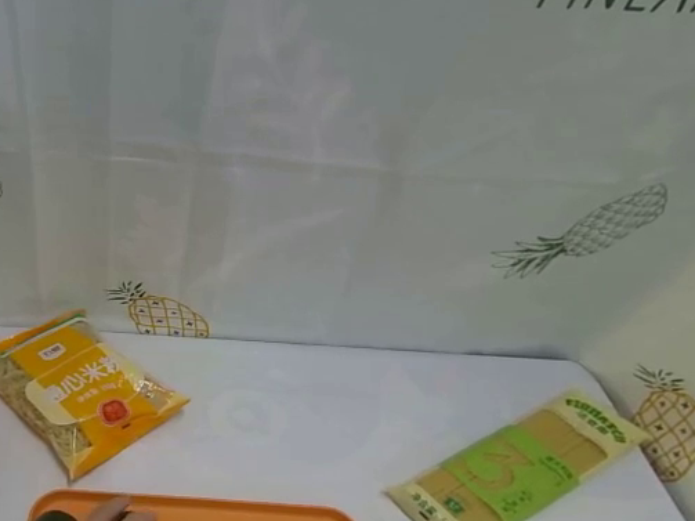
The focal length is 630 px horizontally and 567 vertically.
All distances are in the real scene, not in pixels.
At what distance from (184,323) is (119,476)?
236 mm

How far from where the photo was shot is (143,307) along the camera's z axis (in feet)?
2.29

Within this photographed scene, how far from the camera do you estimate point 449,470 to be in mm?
654

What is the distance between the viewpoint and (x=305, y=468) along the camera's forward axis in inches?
24.35

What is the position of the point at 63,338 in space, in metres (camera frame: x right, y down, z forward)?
(-0.302, 0.091, 0.642)

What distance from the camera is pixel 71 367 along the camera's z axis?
59.9 centimetres

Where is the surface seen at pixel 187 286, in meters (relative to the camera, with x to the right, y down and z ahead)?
(-0.167, 0.029, 0.678)

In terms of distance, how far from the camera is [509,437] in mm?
710

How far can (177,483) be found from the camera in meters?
0.55

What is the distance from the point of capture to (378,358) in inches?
31.97

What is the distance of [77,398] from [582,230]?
51.1 centimetres

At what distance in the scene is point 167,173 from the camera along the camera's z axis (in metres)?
0.55

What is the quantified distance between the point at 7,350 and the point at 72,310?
9.9 cm

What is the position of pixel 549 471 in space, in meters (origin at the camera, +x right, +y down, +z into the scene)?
(0.190, 0.230, 0.690)

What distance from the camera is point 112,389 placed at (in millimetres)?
595
